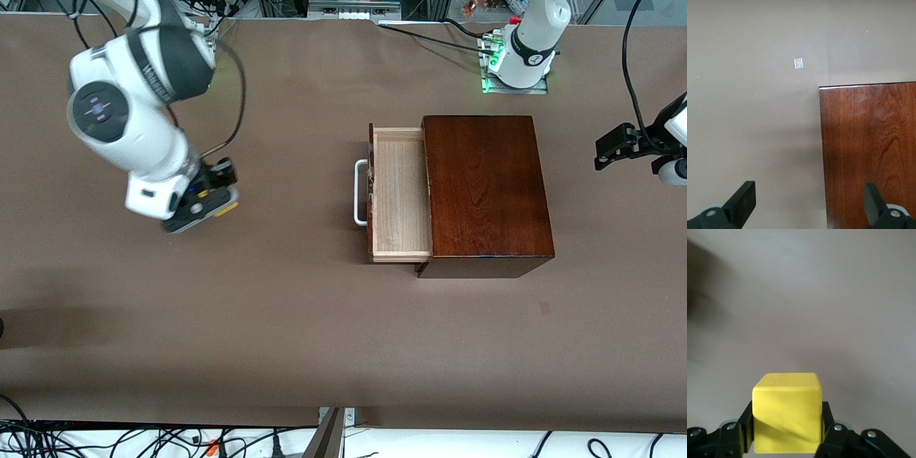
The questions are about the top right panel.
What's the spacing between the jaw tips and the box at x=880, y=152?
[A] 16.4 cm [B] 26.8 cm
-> [B] 26.8 cm
